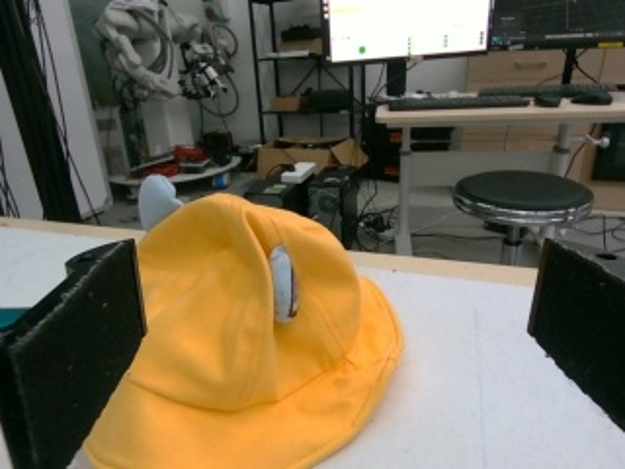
**Question:** If I drew a straight line from the hat at 258,333 to pixel 440,319, how long would it be?
**Answer:** 17.1 cm

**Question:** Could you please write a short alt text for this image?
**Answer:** A yellow brimmed hat rests on a white tabletop between two black gripper jaws, with a cluttered robotics workspace in the background.

**Question:** Of the hat at 258,333 and pixel 459,104, which lies nearer to the camera?
**Answer:** the hat at 258,333

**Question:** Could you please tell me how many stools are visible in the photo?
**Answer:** There is one stool visible.

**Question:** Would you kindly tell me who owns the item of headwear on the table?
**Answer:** I'm sorry, but I can't tell from the photo who owns it.

